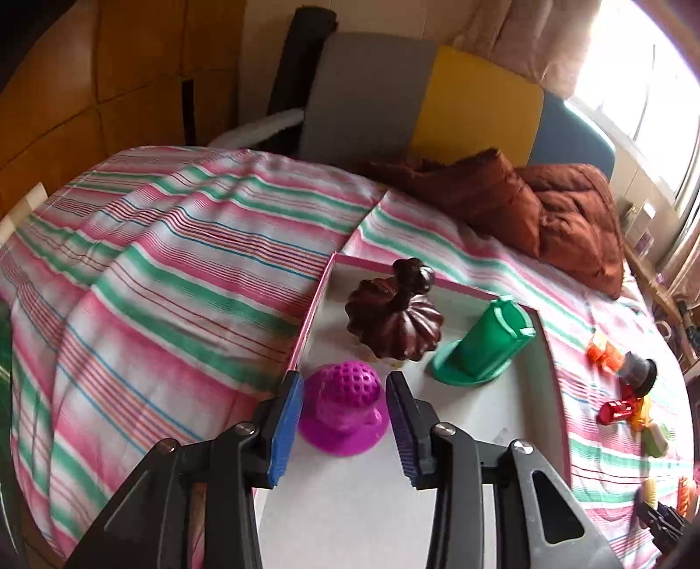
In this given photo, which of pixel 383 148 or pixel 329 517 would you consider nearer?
pixel 329 517

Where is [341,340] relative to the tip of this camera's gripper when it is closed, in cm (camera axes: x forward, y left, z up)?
(5.0, 0.1, 1.2)

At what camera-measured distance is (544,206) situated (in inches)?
14.25

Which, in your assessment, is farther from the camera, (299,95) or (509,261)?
(299,95)

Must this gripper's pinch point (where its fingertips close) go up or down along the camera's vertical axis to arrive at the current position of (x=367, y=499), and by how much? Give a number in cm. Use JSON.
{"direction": "down", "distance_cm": 6.9}

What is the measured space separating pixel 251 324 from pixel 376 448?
0.118 meters

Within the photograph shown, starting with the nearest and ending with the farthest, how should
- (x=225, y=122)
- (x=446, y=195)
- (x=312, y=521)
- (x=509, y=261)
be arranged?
(x=312, y=521) < (x=509, y=261) < (x=446, y=195) < (x=225, y=122)

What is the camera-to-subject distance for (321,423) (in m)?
0.140

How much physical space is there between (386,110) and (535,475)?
0.909 meters

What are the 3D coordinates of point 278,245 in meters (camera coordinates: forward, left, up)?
(0.240, 0.060, 0.056)

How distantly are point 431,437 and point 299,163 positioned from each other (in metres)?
0.408

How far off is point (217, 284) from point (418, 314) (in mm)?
157

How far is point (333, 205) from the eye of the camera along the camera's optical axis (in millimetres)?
296

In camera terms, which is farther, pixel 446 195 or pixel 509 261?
pixel 446 195

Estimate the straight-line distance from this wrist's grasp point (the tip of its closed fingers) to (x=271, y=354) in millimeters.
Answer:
62

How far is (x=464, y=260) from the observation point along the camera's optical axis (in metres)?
0.277

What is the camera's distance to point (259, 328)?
0.598 feet

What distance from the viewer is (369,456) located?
0.134 meters

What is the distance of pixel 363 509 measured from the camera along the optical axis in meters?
0.113

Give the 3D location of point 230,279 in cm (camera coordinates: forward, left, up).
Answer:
(20.8, 9.4, 2.2)

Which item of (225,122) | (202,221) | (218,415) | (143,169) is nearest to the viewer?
(218,415)

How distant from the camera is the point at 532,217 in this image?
0.283 m

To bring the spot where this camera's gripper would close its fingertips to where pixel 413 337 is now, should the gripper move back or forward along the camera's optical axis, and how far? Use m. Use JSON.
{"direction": "forward", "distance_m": 0.020}

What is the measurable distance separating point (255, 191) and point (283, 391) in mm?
281

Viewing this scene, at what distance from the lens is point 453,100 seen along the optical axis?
58.8 cm

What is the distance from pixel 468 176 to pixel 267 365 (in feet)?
0.990

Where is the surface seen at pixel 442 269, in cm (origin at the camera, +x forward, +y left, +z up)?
(25.2, -9.7, 3.6)
